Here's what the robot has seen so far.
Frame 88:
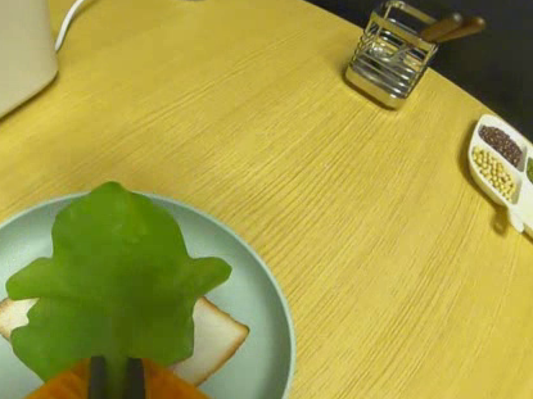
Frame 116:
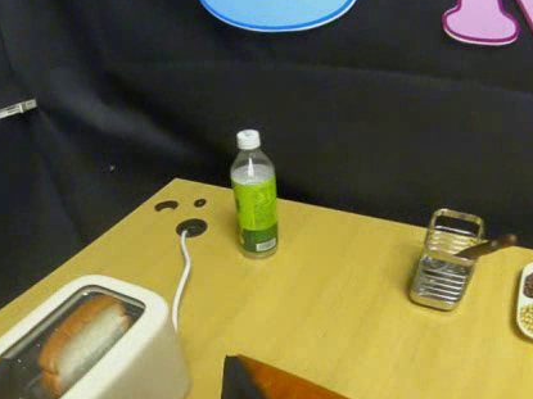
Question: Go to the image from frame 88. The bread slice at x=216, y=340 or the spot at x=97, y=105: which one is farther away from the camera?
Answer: The spot at x=97, y=105.

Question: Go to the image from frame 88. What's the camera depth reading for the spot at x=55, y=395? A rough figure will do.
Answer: 4 inches.

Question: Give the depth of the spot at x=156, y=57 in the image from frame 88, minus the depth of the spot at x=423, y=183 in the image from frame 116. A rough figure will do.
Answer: -11 inches.

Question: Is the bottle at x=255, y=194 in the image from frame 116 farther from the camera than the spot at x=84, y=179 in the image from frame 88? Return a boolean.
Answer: True

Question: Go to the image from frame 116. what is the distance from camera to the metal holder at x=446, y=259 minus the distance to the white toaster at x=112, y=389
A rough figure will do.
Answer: 9 inches.

